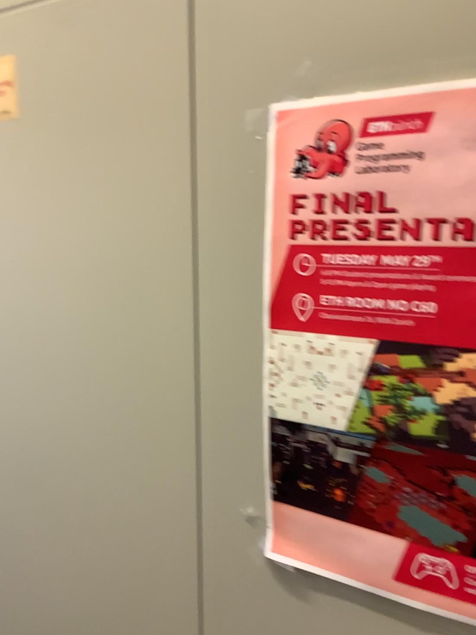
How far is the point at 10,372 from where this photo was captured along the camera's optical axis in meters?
0.87

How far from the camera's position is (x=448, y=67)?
0.52m

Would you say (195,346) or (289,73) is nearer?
(289,73)

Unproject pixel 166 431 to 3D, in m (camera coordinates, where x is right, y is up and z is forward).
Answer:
(-0.08, -0.12, 0.73)

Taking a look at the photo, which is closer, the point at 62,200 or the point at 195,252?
the point at 195,252

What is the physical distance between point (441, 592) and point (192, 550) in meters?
0.27

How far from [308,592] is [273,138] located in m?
0.42

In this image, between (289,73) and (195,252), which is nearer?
(289,73)

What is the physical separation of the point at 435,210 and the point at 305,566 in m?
0.34

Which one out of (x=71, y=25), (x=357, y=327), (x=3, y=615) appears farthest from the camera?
(x=3, y=615)

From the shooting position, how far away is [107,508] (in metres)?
0.80

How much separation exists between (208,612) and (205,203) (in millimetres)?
428

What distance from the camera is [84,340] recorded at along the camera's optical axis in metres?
0.78

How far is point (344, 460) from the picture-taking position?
60 centimetres

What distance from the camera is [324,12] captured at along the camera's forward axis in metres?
0.57

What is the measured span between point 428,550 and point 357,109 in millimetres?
363

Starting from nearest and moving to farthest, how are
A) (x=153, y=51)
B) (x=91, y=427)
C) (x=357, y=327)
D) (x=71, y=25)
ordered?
(x=357, y=327) → (x=153, y=51) → (x=71, y=25) → (x=91, y=427)

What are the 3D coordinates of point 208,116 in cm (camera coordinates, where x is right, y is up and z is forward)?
(-3, 19, 65)

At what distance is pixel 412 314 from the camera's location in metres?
0.55

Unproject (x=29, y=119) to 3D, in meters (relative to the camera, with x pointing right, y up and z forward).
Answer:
(-0.24, 0.23, 0.79)

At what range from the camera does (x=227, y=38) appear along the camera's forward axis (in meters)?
0.62

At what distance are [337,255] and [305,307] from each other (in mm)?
54

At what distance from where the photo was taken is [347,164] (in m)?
0.57
